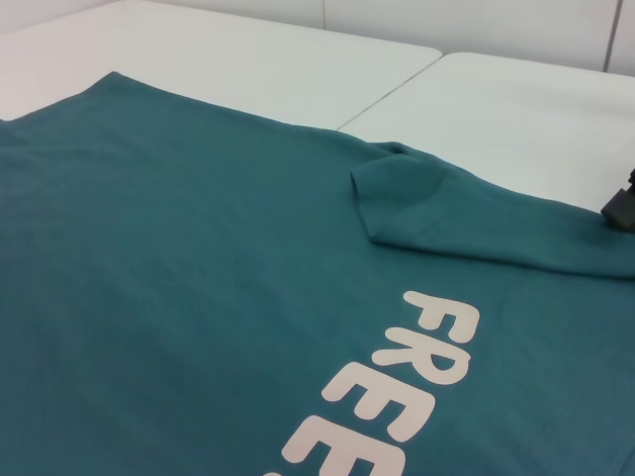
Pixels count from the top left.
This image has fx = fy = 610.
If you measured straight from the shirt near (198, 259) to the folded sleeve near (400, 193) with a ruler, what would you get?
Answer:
About 16.4 centimeters.
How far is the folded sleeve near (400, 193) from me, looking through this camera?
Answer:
About 47.6 centimeters.
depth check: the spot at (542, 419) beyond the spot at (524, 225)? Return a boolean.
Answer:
False
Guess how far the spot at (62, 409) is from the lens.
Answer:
About 31.1 centimeters.
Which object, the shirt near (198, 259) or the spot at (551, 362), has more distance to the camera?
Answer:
The shirt near (198, 259).
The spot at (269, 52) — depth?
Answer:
About 78.3 centimeters.
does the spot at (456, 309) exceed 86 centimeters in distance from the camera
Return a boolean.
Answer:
False
